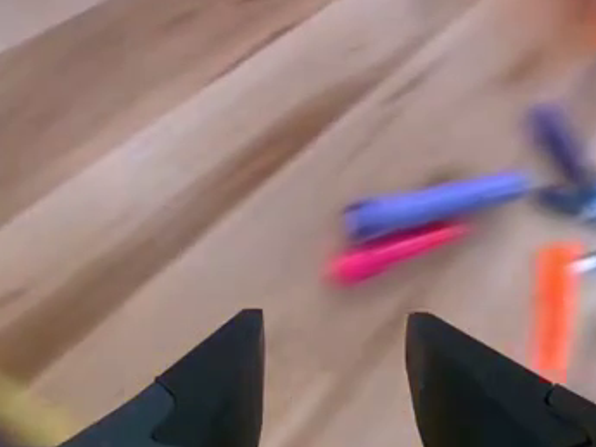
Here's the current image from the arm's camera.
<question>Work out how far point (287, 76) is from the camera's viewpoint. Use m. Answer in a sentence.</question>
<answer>The distance from the camera to point (287, 76) is 0.239 m.</answer>
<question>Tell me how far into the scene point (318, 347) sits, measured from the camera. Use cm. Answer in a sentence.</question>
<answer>Looking through the camera, point (318, 347) is about 24.0 cm away.</answer>
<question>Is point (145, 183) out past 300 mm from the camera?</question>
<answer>no</answer>
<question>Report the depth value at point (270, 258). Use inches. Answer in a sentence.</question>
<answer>From the lens, point (270, 258) is about 9.0 in away.</answer>
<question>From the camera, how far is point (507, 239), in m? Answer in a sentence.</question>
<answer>From where the picture was taken, point (507, 239) is about 0.321 m away.</answer>
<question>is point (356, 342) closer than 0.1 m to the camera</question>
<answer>no</answer>
